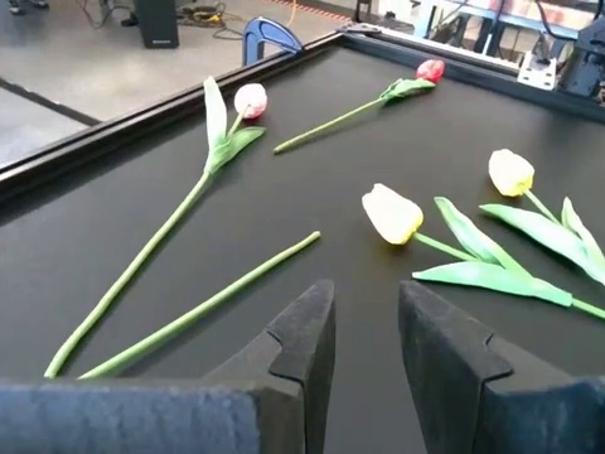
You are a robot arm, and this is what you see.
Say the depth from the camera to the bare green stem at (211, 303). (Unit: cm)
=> I'd say 23.7cm.
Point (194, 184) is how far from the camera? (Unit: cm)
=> It's 33.0cm away.
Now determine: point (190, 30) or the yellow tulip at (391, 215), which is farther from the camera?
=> It would be point (190, 30).
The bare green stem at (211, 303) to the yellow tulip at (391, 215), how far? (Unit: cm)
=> 13.1cm
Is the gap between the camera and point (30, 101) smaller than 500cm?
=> Yep.
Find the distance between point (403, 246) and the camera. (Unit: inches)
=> Its depth is about 11.5in.
